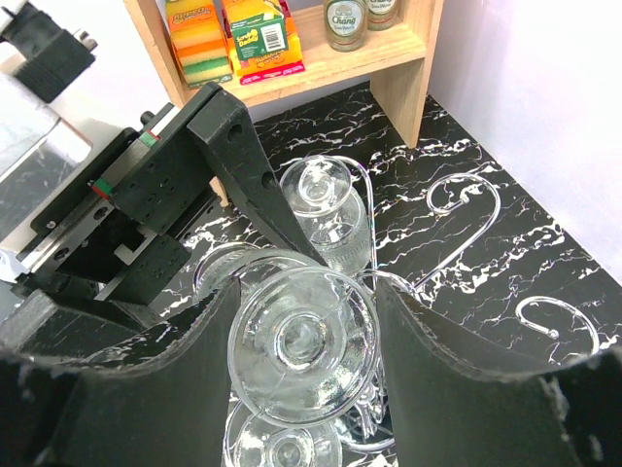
Is the spot at 293,217 nearer the camera than the spot at 414,218 is? Yes or no?
yes
Which one is more distant from the lens: the spot at 146,152 or the spot at 186,449?
the spot at 146,152
Camera distance of the spot at 599,265?
59.8 cm
